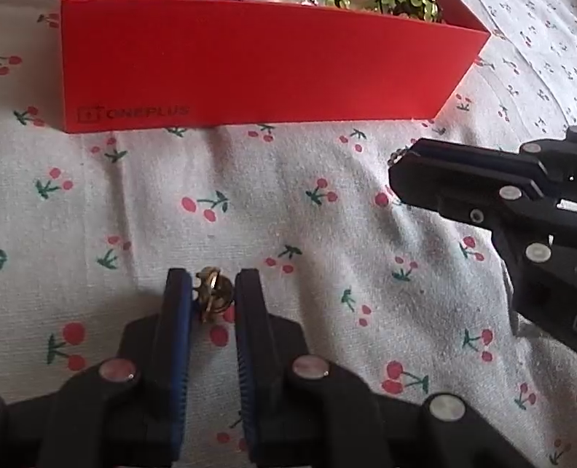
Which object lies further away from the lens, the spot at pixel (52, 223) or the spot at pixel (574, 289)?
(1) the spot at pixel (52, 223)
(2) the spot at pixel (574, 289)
1
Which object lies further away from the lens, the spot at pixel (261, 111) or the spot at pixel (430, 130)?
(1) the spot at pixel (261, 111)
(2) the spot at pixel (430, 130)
2
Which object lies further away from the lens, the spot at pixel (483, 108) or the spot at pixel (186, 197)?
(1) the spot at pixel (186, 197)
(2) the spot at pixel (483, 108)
2
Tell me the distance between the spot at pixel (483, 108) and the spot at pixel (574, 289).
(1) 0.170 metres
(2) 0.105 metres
1
